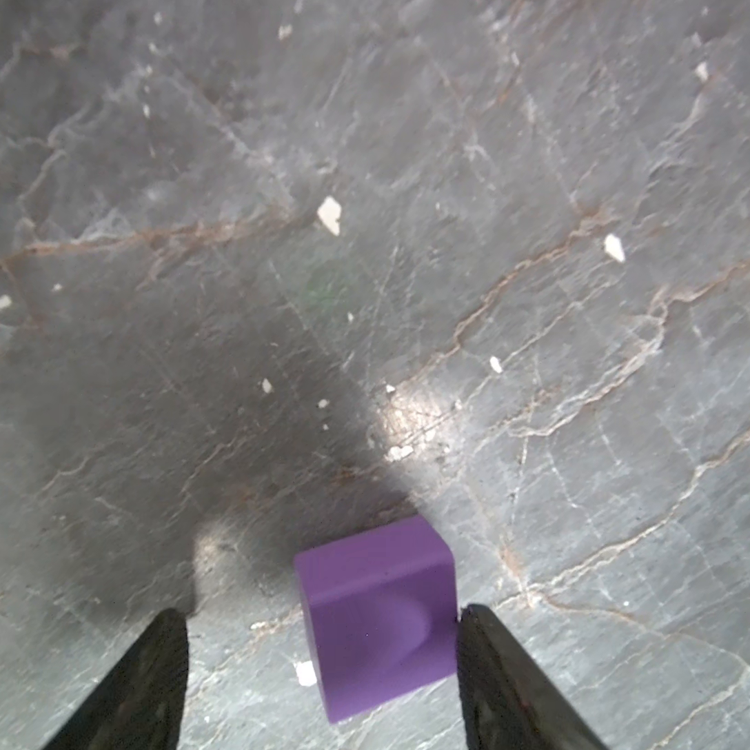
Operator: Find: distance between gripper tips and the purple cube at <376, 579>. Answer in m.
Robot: 0.018 metres, roughly.
